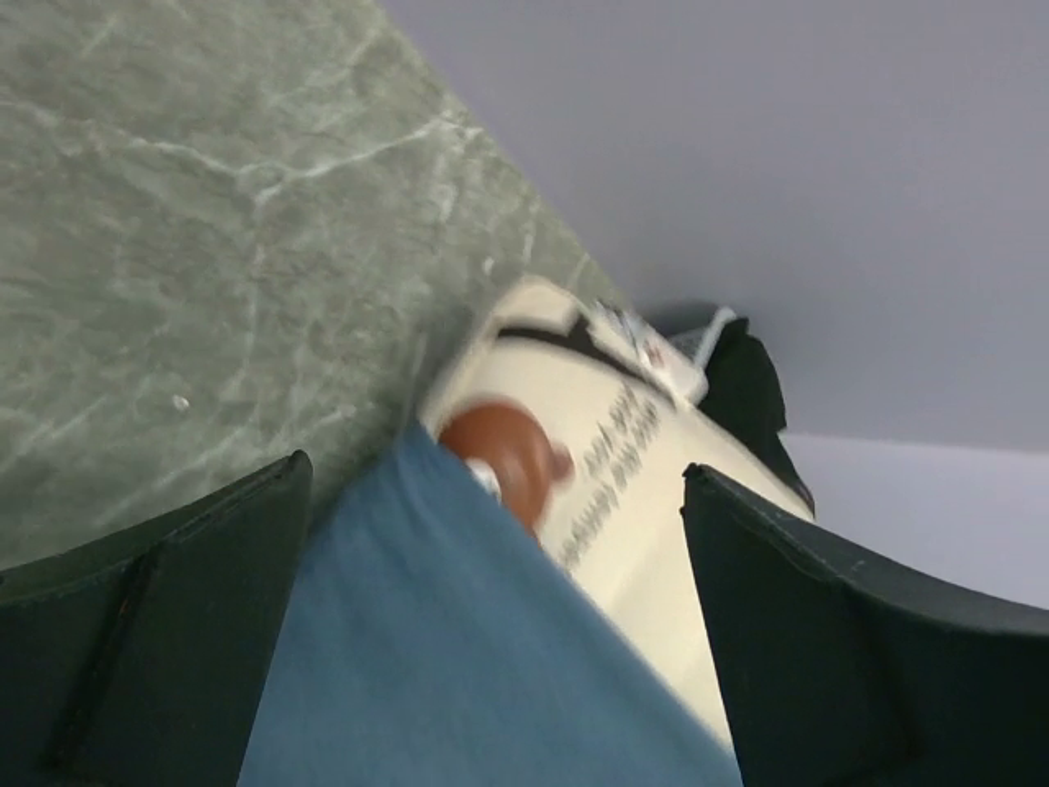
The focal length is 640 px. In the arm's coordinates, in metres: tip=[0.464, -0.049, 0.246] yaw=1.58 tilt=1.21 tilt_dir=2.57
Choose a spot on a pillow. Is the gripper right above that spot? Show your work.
Pillow: at (443, 659)
Where the gripper would land: (82, 436)
Error right in the picture ~ 0.097 m
Error up in the picture ~ -0.099 m
Picture right, in the arm's axes = (cos(yaw), sin(yaw)) = (cos(1.58), sin(1.58)) = (-0.009, 1.000)
Picture up, in the arm's axes = (-sin(yaw), cos(yaw)) = (-1.000, -0.009)
Move = error right * picture right + error up * picture up = 0.097 * (-0.009, 1.000) + (-0.099) * (-1.000, -0.009) = (0.098, 0.098) m
Goal = tip + move = (0.464, -0.049) + (0.098, 0.098) = (0.562, 0.049) m
Length of the move = sqrt(0.098**2 + 0.098**2) = 0.139 m
Lined up (within 0.02 m)? 0.139 >= 0.02, so no
